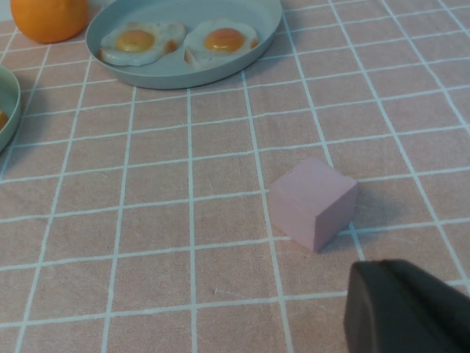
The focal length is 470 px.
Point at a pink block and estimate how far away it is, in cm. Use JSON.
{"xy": [312, 202], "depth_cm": 28.9}
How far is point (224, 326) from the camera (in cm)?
29.3
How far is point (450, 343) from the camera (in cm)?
8.1
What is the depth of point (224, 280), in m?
0.316
